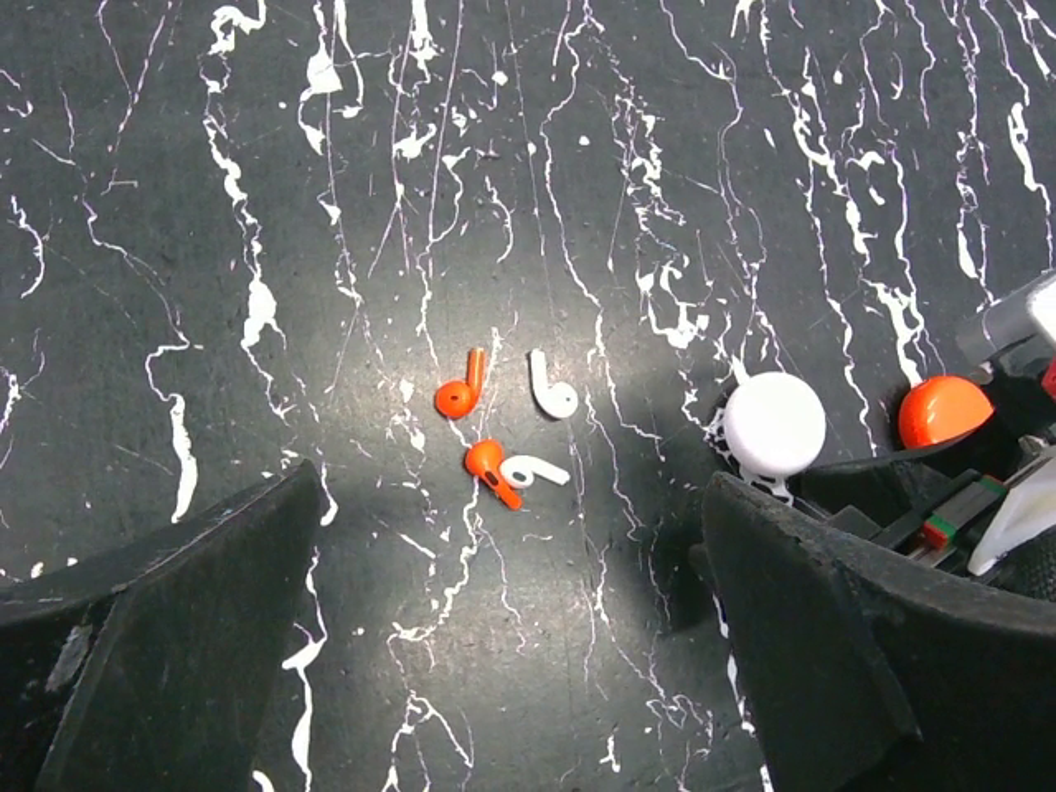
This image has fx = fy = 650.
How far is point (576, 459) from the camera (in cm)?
29.3
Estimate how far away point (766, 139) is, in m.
0.33
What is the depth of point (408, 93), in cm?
29.0
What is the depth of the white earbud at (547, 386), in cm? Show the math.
Real size ≈ 2.9 cm
Edge pixels: (530, 366), (572, 415)
Apparent size = sqrt((572 - 530)^2 + (415 - 366)^2) = 65 px
Depth = focal length * real size / apparent size = 650 * 2.9 / 65 = 29.0 cm
